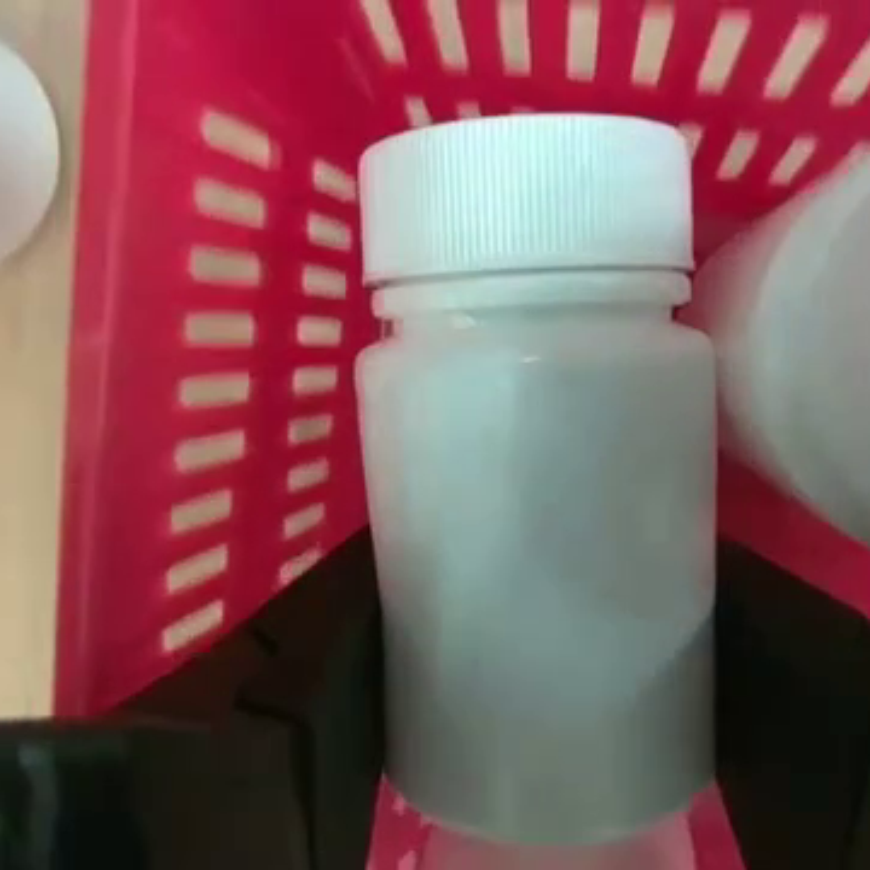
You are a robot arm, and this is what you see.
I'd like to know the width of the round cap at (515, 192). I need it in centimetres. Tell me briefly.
Approximately 1.4 cm.

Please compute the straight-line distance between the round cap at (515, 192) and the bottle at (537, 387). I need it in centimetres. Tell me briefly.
Best guess: 1.7 cm.

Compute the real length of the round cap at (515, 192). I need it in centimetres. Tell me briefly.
Probably 3.2 cm.

